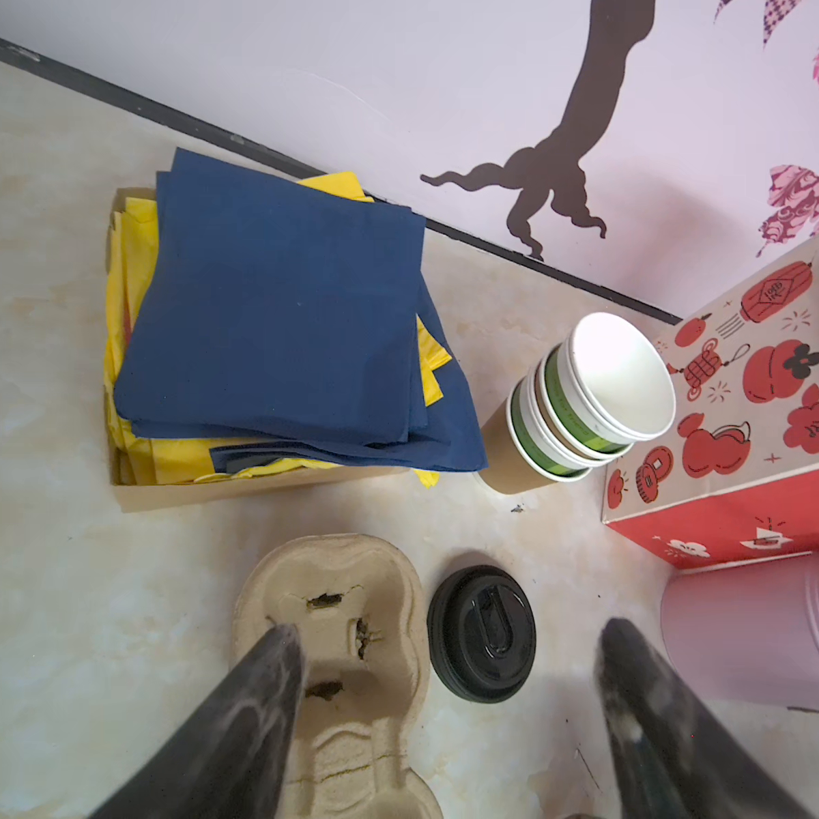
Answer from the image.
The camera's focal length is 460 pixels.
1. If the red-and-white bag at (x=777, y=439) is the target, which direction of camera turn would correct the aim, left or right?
Right.
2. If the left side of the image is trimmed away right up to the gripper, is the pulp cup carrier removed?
Yes.
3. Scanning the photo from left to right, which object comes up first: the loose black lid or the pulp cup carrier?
The pulp cup carrier.
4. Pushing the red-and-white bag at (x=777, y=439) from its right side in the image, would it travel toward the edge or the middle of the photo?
The middle.
